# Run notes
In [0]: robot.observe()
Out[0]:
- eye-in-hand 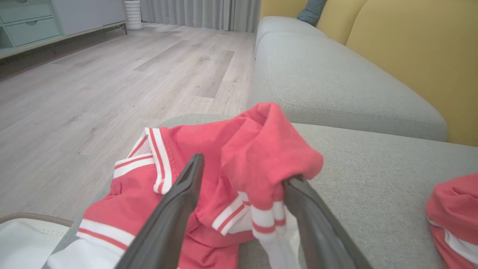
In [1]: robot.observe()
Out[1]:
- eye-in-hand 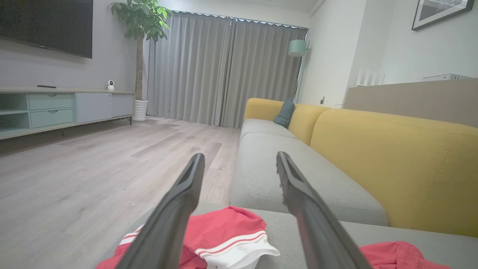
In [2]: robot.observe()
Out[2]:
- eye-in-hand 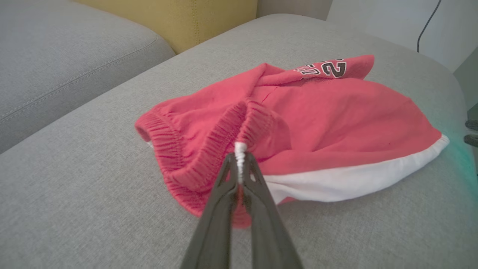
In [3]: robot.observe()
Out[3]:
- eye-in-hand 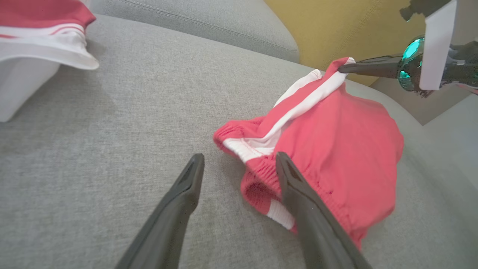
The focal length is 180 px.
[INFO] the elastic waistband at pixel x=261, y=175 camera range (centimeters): 10.6
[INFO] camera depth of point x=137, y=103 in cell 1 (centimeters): 294.7
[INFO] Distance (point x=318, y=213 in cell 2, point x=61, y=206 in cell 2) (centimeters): 21.3
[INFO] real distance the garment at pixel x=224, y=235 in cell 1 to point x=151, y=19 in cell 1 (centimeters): 345.7
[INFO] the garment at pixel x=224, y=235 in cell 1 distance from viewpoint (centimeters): 32.5
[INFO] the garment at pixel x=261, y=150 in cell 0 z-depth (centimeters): 9.4
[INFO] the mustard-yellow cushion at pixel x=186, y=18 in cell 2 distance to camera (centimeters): 45.4
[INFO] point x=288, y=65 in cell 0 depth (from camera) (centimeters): 67.9
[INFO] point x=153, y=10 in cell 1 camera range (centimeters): 274.5
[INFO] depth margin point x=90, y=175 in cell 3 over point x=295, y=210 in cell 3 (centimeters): 2.3
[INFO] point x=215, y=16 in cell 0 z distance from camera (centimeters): 300.6
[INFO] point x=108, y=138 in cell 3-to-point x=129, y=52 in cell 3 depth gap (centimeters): 6.1
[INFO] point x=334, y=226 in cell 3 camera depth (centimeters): 6.2
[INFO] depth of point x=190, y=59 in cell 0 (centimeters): 175.1
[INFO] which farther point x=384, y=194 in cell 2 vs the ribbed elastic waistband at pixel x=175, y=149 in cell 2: point x=384, y=194 in cell 2
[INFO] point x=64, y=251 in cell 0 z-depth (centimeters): 14.7
